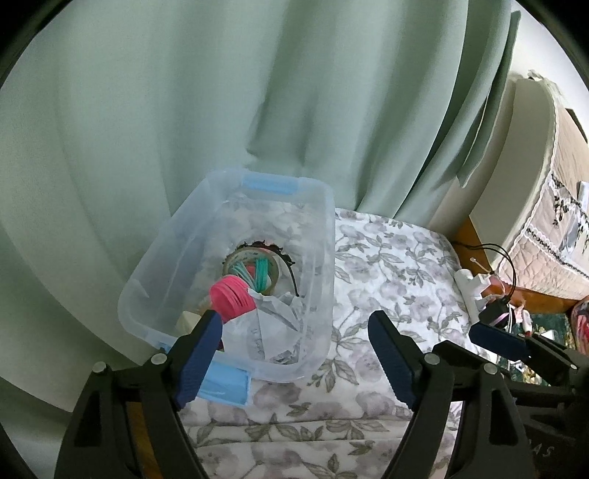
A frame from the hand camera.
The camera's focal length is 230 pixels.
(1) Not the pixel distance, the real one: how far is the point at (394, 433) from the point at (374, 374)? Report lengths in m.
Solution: 0.115 metres
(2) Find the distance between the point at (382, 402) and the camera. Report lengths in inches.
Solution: 11.1 inches
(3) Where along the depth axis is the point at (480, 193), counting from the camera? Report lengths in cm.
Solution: 40.3 centimetres
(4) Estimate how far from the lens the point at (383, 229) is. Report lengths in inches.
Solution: 21.9 inches
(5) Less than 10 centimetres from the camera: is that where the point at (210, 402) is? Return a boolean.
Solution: false
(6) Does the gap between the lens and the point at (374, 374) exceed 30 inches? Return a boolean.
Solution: false
